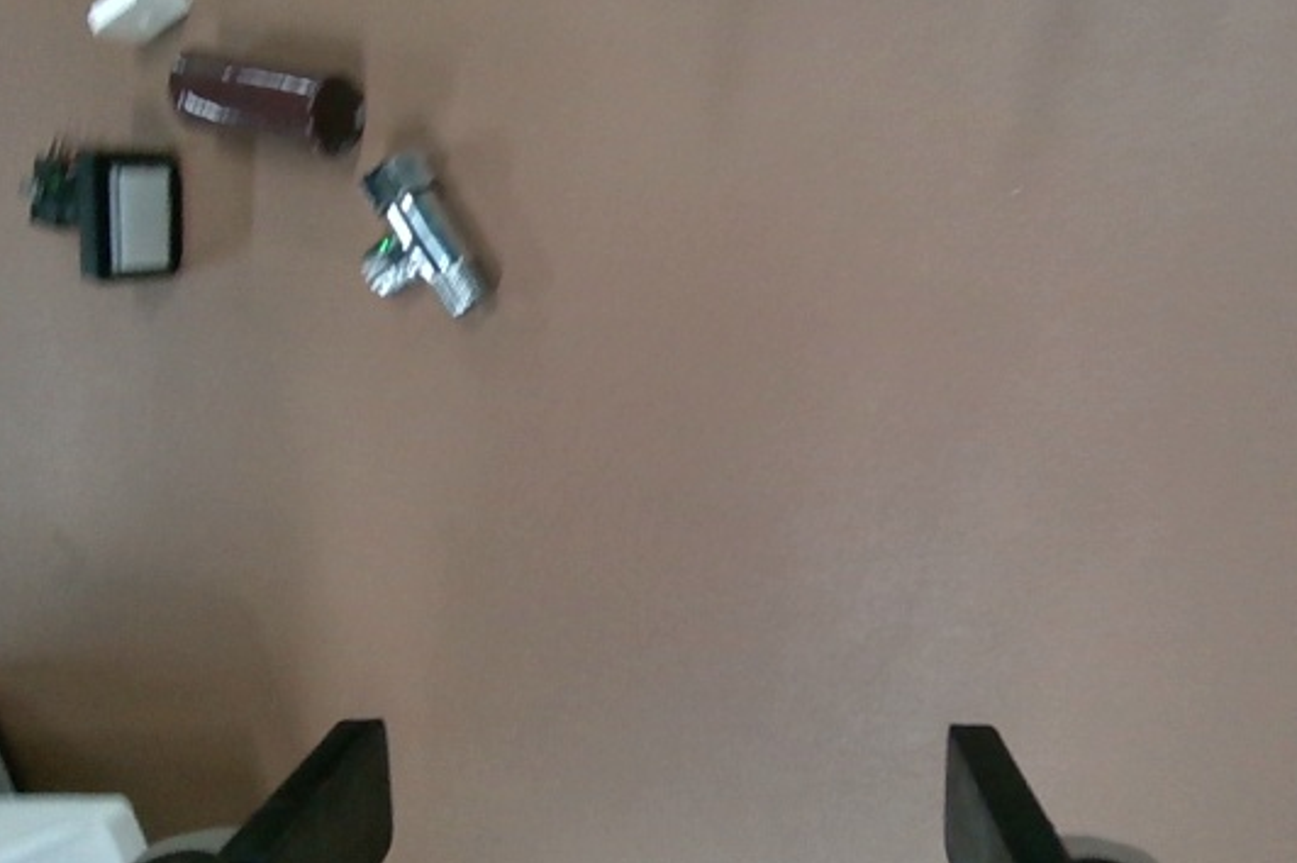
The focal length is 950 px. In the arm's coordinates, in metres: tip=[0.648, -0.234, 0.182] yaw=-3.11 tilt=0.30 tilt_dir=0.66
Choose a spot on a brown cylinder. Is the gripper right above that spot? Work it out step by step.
Brown cylinder: at (218, 91)
Going straight down, the gripper lands at: (823, 459)
Offset right in the image ≈ -0.213 m
Offset up in the image ≈ 0.132 m
Image right, in the arm's axes = (cos(yaw), sin(yaw)) = (cos(-3.11), sin(-3.11)) = (-1.000, -0.032)
Image up, in the arm's axes = (-sin(yaw), cos(yaw)) = (0.032, -1.000)
Move = offset right · image right + offset up · image up = -0.213 · (-1.000, -0.032) + 0.132 · (0.032, -1.000) = (0.217, -0.125) m
Goal = tip + move = (0.648, -0.234) + (0.217, -0.125) = (0.865, -0.359) m
Distance to move = √(0.217² + (-0.125)²) = 0.250 m
Lined up (within 0.02 m)? 0.250 ≥ 0.02, so no
